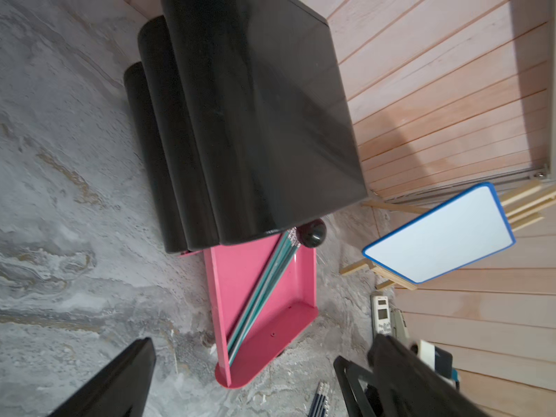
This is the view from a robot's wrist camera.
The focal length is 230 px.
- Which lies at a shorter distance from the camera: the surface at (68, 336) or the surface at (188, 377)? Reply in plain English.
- Looks like the surface at (68, 336).
